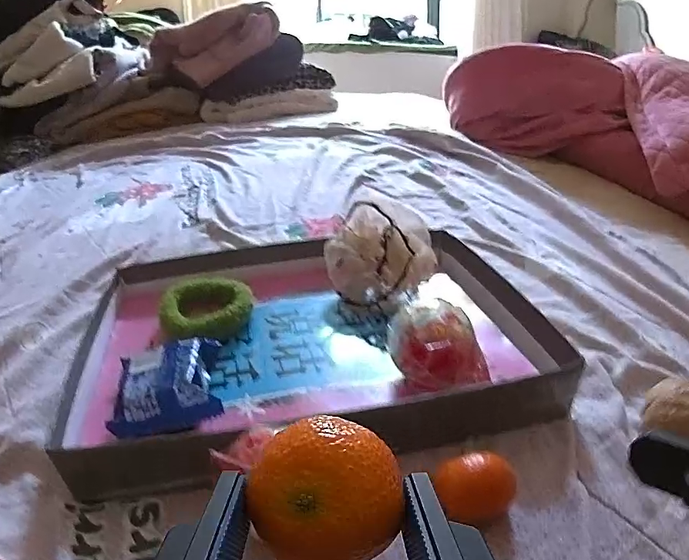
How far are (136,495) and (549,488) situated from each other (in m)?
0.213

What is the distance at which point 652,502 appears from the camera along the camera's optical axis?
0.193 m

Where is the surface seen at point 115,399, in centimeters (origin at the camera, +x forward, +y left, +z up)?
(24.5, 13.2, -6.5)

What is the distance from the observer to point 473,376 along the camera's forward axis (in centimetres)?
25.0

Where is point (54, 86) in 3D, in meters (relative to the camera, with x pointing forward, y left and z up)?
(1.046, 0.767, 0.563)

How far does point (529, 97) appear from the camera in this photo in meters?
0.854

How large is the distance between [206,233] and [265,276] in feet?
0.441

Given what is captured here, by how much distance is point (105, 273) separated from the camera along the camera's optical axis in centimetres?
42.9

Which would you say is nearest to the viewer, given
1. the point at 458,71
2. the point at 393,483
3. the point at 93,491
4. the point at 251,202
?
the point at 393,483

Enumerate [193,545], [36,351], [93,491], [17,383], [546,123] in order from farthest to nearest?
[546,123], [36,351], [17,383], [93,491], [193,545]

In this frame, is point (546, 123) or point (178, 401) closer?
point (178, 401)

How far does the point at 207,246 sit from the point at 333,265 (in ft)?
0.575

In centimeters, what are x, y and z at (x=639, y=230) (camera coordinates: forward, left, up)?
(58.1, -41.5, 8.6)

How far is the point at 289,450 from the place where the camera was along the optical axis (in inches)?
4.16

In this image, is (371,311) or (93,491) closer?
(93,491)

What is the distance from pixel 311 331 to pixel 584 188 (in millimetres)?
608

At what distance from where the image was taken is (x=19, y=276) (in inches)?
17.03

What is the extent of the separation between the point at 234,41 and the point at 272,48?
10.5 centimetres

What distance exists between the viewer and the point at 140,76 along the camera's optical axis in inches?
48.23

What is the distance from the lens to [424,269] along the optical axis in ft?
1.156

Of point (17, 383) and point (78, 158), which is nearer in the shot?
point (17, 383)

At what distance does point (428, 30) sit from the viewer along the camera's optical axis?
3.080 meters

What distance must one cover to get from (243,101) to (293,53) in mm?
199
